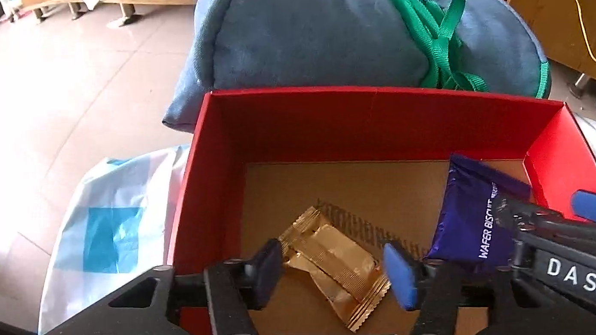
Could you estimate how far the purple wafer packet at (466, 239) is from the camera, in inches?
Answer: ~8.1 in
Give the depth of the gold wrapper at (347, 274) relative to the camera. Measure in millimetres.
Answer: ~193 mm
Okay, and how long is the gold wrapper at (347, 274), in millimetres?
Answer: ~76 mm
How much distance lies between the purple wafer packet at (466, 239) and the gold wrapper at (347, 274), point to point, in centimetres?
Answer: ~8.5 cm
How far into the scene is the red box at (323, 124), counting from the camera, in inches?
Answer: ~8.8 in
